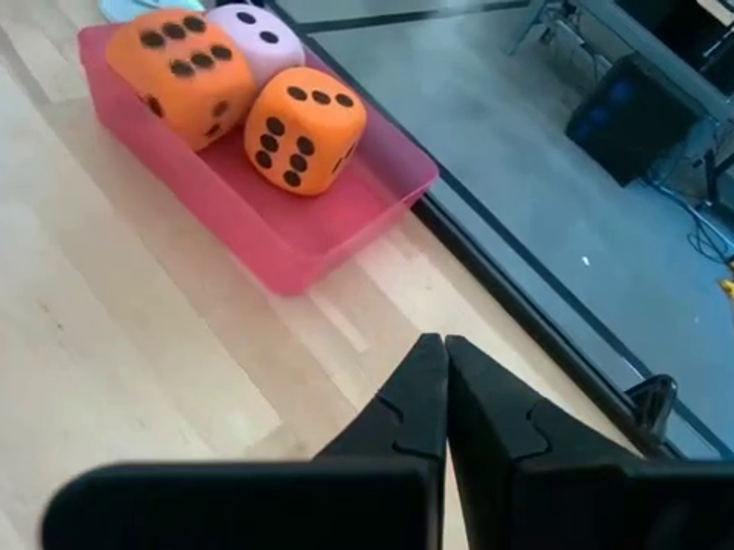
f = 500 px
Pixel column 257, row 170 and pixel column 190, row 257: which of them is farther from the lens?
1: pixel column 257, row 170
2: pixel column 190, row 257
1
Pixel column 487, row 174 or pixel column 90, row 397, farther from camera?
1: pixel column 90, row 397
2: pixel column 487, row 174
2
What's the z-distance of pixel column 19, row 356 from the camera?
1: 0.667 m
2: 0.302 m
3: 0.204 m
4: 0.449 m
2
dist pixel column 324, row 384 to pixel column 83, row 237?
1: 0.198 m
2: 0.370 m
1
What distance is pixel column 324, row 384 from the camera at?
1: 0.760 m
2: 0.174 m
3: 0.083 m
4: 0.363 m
4
